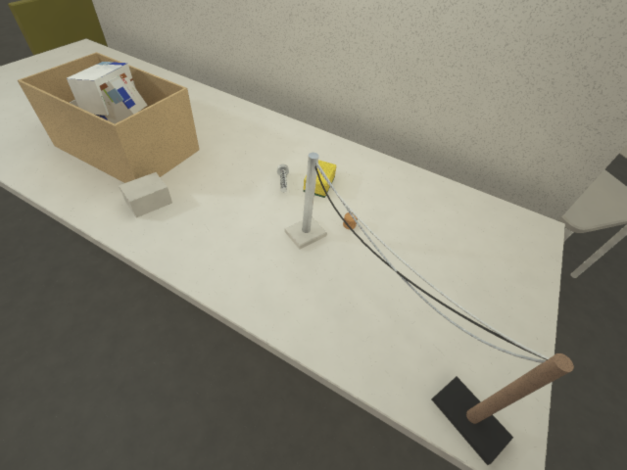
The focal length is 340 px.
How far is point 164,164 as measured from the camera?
0.829 meters

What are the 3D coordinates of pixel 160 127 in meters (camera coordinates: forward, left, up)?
(0.772, 0.344, 0.241)

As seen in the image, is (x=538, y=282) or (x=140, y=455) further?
(x=140, y=455)

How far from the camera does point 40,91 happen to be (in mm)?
731

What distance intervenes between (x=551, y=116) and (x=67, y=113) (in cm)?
107.4

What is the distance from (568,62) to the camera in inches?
28.13

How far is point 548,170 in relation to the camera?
86.9 cm

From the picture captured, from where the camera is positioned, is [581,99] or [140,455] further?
[140,455]

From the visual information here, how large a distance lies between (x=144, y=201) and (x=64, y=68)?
0.411 meters

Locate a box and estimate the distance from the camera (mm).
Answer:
(92,82), 717 mm

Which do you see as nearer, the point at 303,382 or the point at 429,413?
the point at 429,413

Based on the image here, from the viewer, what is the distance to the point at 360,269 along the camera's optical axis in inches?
27.72

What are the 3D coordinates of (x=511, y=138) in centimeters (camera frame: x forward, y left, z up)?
(86.3, -49.8, 24.2)

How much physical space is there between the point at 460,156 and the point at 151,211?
31.95 inches

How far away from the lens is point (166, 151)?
817 mm

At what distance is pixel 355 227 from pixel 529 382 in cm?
45.4

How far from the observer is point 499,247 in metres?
0.778

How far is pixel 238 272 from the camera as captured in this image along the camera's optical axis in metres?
0.675
